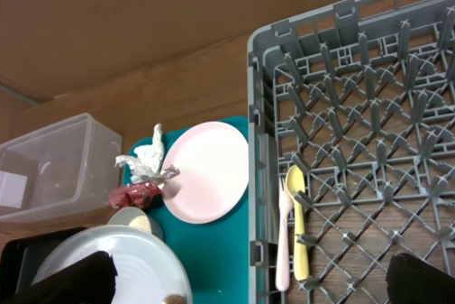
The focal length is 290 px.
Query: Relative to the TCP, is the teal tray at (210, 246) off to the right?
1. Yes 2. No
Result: 2.
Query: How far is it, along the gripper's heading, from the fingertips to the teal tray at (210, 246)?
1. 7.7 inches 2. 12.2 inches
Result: 2.
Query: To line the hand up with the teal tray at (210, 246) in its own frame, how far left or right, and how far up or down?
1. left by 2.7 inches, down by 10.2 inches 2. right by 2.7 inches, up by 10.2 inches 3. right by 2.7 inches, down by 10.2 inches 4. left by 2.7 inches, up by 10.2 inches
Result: 1.
